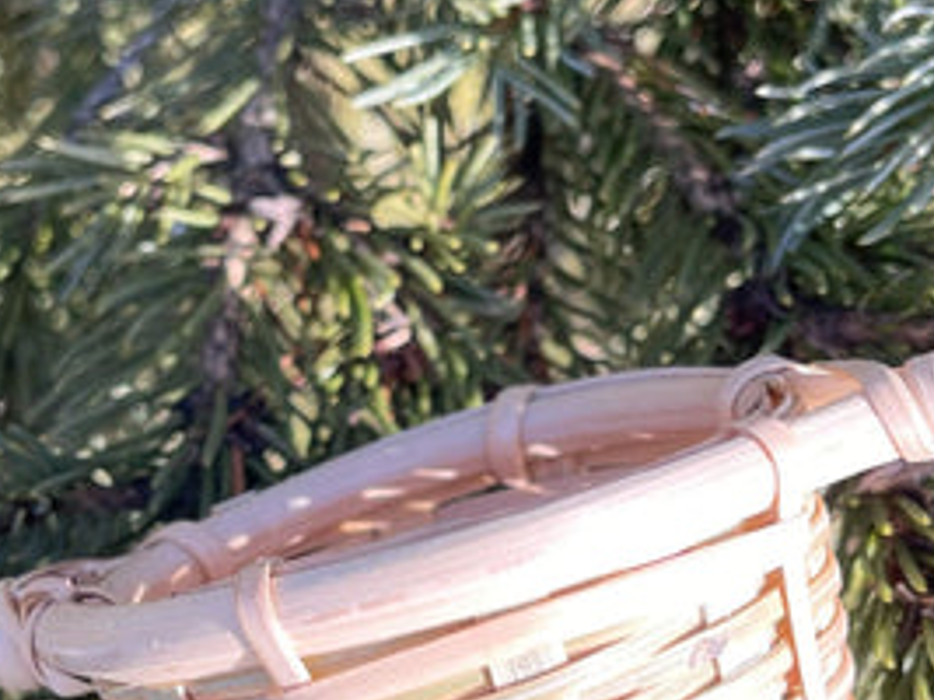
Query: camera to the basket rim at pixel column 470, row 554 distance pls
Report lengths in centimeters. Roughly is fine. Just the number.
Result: 27
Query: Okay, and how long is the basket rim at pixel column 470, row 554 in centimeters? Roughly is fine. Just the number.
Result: 8
